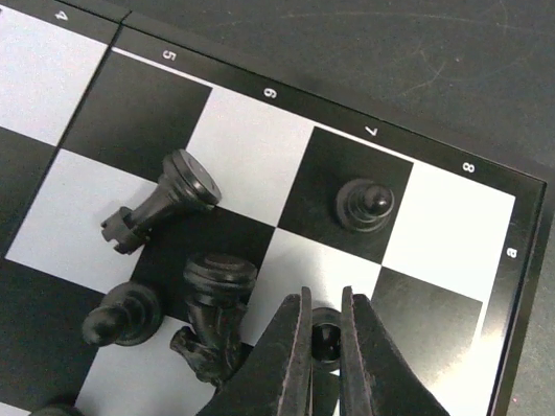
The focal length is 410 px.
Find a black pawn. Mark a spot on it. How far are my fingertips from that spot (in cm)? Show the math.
Where the fingertips would meet: at (328, 316), depth: about 9.6 cm
Black pawn: at (128, 318), depth: about 9.2 cm
Forward = object depth - fingertip depth = 9.2 - 9.6 = -0.4 cm
Right of the fingertips: about -4.5 cm
Down from the fingertips: about -0.1 cm
Straight-line distance = sqrt(forward^2 + right^2 + down^2) = sqrt((-0.4)^2 + (-4.5)^2 + (-0.1)^2) = 4.5 cm
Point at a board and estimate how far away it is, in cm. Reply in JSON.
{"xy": [101, 89], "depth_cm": 11.6}
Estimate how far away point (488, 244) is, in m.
0.12
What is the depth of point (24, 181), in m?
0.11
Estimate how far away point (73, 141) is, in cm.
11.3
